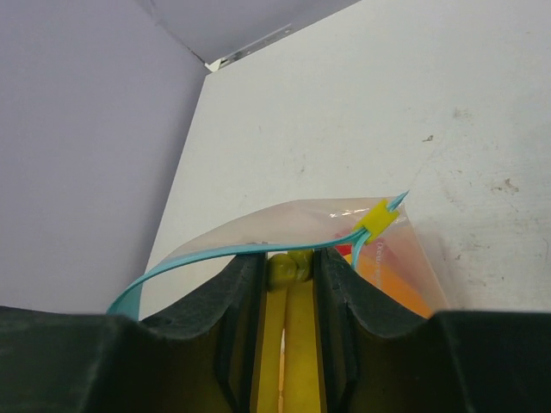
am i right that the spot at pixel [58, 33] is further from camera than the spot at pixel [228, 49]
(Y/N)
N
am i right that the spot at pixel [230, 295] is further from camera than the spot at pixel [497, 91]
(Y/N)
N
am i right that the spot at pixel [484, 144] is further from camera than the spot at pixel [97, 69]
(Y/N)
N
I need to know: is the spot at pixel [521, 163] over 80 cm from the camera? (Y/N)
N
